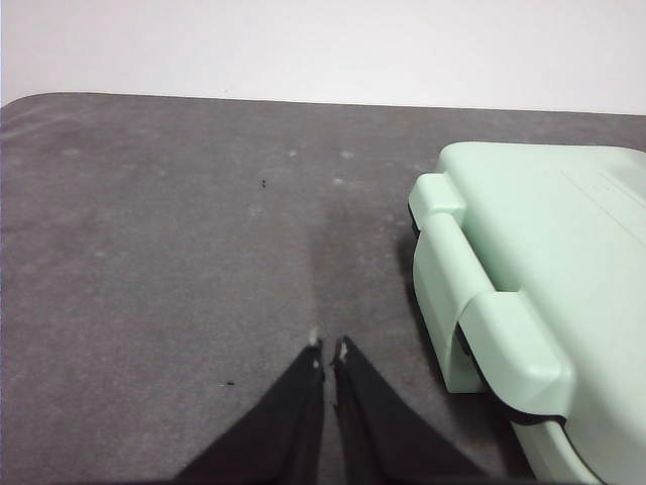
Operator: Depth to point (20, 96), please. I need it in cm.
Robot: 64.0 cm.
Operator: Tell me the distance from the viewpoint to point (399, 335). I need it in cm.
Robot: 28.7 cm.
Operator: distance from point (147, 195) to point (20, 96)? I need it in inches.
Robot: 15.1 in.
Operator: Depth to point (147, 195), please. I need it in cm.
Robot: 41.6 cm.
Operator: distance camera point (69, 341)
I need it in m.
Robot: 0.269 m.
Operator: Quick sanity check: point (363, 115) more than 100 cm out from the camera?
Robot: No.
